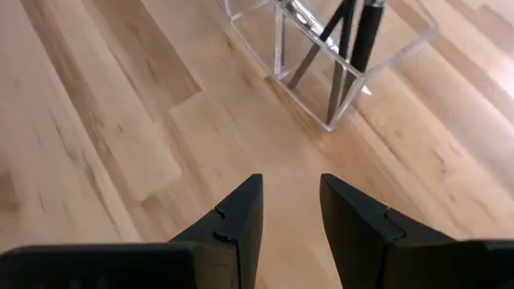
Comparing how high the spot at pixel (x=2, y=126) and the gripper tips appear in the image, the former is higher.
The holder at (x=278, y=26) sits 167 mm from the gripper's fingertips.
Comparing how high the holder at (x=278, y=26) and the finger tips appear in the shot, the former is higher.
